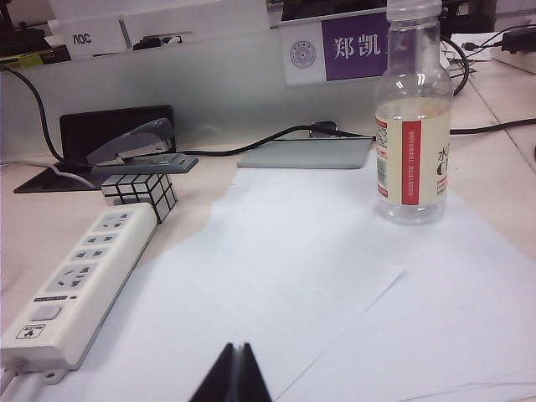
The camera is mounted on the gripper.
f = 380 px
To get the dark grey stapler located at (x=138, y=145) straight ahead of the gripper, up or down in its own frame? To aim directly at the dark grey stapler located at (x=138, y=145), the end effector must shift, in its own frame, down.
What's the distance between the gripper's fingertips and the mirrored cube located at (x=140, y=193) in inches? Roughly 14.5 inches.
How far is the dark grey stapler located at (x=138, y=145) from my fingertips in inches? The fingertips are 14.8 inches from the dark grey stapler located at (x=138, y=145).
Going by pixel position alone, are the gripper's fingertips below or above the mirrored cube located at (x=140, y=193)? The gripper's fingertips appear below the mirrored cube located at (x=140, y=193) in the image.
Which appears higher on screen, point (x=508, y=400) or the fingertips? The fingertips are higher in the image.
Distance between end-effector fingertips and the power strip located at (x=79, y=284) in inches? Around 10.7 inches to the power strip located at (x=79, y=284).
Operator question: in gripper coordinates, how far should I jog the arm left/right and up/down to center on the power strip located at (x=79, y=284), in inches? In gripper coordinates, pointing the fingers straight at the power strip located at (x=79, y=284) calls for a shift of 6.1 inches left and 5.7 inches down.
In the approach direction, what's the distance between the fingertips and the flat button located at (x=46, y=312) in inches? 5.5 inches more.
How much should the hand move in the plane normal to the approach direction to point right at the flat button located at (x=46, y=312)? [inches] To center the flat button located at (x=46, y=312) on the tool axis, the gripper moves 6.6 inches left and 5.8 inches down.
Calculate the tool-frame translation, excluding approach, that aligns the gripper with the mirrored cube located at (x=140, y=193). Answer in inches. The in-plane displacement from the gripper axis to the mirrored cube located at (x=140, y=193) amounts to 5.8 inches left and 5.4 inches down.
